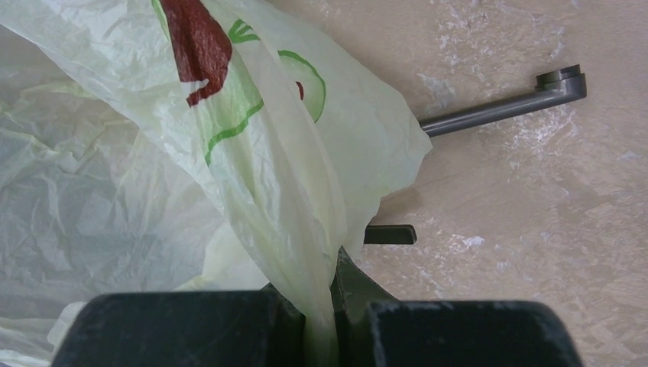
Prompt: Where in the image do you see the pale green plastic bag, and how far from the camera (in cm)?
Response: (115,191), 30.1 cm

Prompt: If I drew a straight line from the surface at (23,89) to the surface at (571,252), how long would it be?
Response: about 45.9 cm

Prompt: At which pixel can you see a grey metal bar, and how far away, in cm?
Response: (497,111), 21.8 cm

